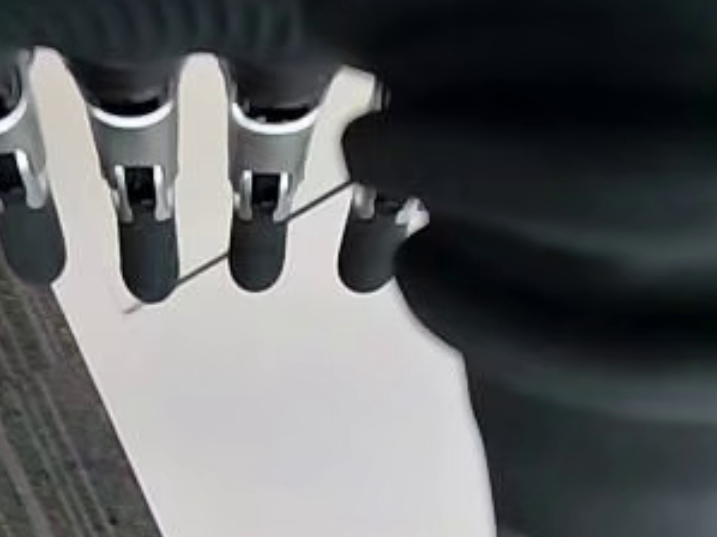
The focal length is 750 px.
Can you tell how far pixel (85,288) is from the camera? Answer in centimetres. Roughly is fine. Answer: 62 cm from the camera.
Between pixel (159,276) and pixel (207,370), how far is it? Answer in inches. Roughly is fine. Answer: Somewhere around 15 in.
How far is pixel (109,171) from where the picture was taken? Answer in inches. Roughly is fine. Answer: Roughly 6 in.
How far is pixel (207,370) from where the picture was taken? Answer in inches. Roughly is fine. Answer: Somewhere near 21 in.
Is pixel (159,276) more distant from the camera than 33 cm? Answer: nope
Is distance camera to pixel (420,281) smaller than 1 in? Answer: nope
